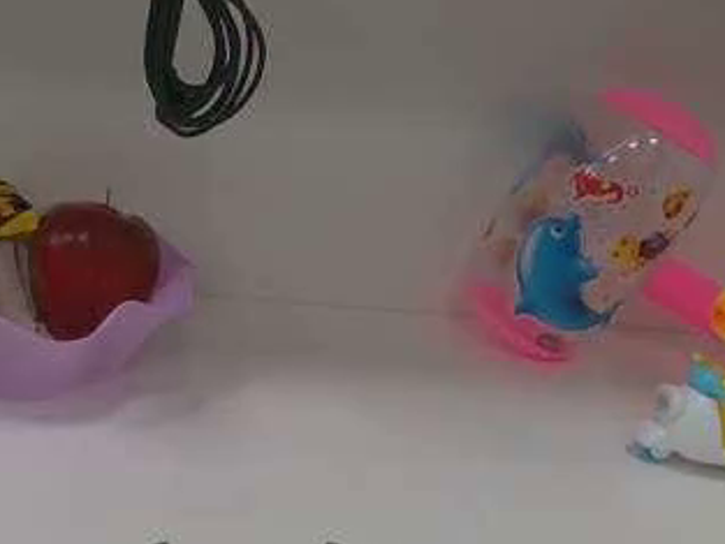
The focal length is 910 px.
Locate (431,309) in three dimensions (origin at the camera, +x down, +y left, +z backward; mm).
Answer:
(28, -48, -677)

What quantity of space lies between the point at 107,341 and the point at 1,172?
19.7cm

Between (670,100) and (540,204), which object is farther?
(670,100)

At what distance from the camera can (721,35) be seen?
0.650 m

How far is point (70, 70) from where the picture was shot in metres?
0.565

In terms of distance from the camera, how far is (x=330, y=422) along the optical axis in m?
0.489

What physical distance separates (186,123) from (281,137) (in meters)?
0.231

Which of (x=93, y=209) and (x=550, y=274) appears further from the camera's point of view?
(x=550, y=274)

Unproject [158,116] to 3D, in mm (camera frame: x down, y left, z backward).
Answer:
(-64, 84, -375)

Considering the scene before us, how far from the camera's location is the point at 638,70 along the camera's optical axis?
2.122ft

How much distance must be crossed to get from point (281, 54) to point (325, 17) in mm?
35

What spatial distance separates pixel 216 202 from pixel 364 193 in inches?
3.98

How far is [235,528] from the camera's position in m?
0.380

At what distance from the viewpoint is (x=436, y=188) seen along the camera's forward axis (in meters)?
0.647

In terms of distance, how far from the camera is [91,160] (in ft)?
1.926

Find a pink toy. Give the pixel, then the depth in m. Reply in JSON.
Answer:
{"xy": [587, 232], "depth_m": 0.574}

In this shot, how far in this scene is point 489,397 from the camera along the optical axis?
21.95 inches

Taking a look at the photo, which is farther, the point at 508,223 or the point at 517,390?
the point at 508,223
